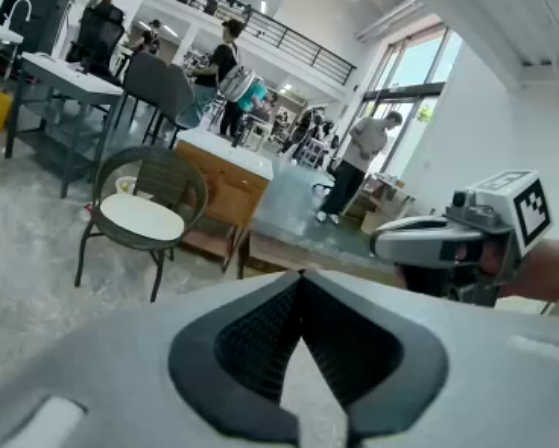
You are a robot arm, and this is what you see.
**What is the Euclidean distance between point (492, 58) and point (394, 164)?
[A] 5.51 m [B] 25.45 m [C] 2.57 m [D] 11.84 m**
[C]

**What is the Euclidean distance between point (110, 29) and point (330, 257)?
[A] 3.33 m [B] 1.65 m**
[A]

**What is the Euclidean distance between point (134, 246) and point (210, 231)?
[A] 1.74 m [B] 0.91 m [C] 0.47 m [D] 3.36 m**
[B]

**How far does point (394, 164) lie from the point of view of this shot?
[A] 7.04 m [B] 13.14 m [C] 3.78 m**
[C]

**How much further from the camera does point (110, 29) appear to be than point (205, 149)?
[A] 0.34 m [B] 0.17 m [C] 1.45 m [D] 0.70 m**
[A]

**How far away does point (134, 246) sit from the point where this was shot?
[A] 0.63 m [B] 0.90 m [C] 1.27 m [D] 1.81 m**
[B]

